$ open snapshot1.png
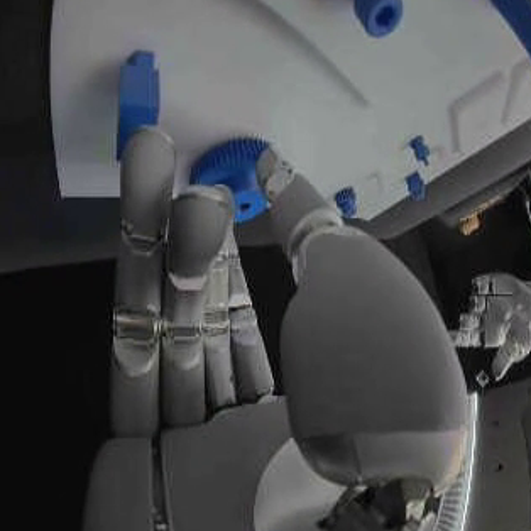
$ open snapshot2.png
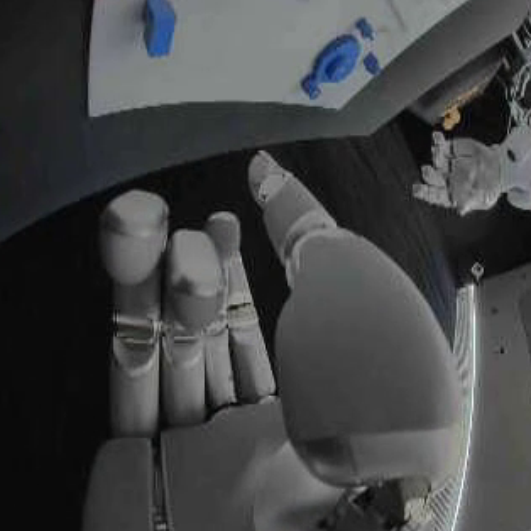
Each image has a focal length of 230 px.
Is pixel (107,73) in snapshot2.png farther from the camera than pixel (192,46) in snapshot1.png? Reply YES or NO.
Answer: YES
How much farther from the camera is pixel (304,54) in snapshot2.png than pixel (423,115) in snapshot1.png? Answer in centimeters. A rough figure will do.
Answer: 7 cm
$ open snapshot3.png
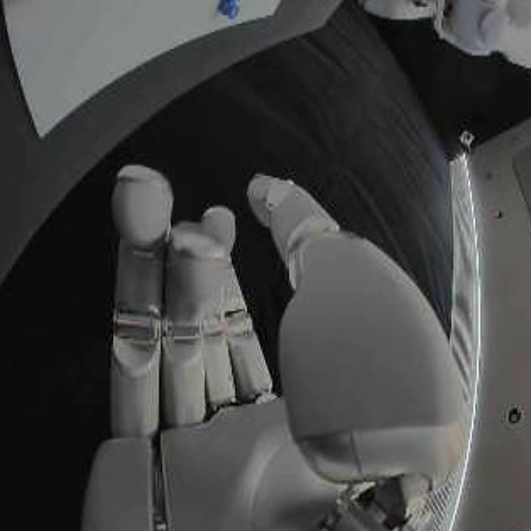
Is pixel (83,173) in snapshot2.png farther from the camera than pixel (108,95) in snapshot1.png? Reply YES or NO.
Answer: YES
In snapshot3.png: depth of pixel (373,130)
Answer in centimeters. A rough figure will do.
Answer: About 118 cm
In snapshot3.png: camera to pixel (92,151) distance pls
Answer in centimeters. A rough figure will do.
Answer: About 22 cm
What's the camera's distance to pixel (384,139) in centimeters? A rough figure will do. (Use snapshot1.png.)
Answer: About 15 cm
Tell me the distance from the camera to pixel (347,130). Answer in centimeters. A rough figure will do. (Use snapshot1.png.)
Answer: About 14 cm
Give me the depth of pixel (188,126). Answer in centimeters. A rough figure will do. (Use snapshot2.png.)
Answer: About 22 cm
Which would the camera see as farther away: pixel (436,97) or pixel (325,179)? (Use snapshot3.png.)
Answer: Pixel (436,97)
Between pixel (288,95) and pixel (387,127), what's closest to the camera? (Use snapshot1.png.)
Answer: Pixel (288,95)
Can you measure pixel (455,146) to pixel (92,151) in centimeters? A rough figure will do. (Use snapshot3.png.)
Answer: About 356 cm
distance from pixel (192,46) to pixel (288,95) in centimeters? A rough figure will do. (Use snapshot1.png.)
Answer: About 5 cm
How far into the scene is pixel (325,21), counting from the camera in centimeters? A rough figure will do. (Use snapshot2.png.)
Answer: About 16 cm
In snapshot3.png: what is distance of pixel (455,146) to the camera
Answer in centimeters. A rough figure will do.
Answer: About 222 cm
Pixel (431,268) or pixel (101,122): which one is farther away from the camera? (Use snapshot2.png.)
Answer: Pixel (431,268)
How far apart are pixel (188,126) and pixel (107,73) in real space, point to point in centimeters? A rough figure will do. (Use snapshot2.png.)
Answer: About 12 cm
